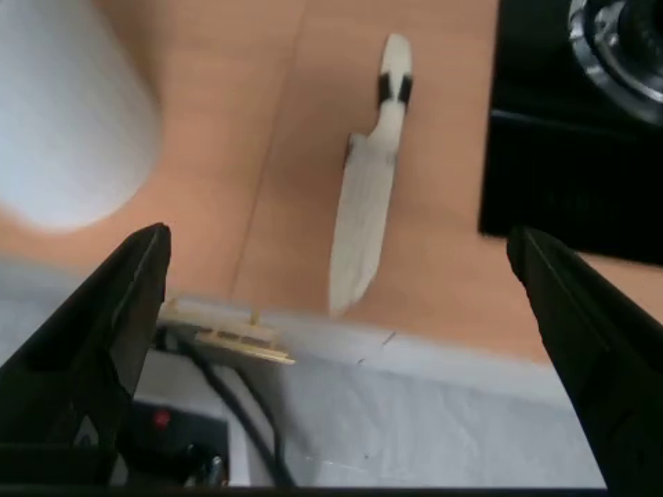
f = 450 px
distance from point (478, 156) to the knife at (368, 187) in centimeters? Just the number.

10.7

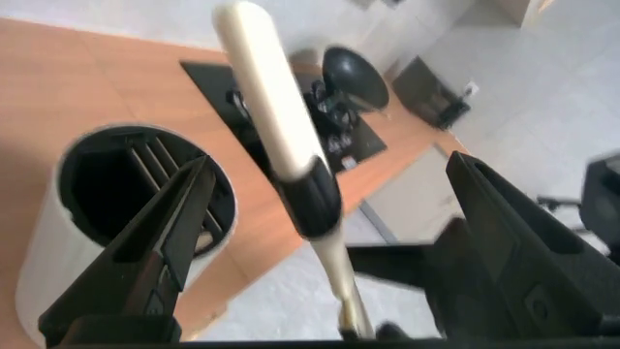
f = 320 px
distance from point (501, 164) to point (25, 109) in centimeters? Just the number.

194.5

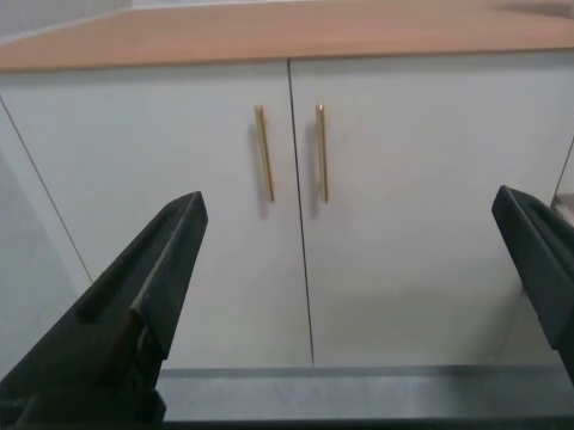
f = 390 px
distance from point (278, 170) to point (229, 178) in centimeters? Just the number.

7.5

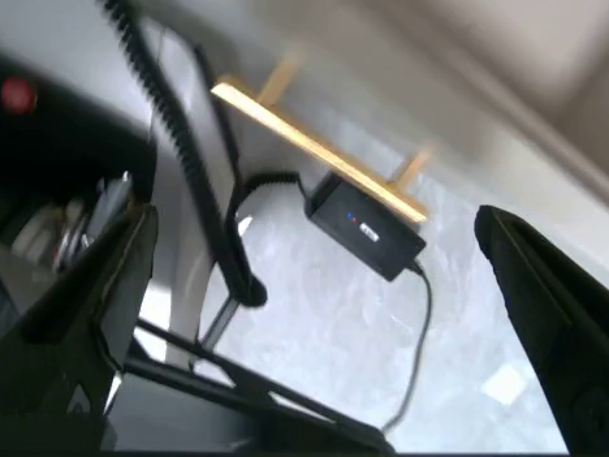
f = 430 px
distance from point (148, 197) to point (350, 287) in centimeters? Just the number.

43.0

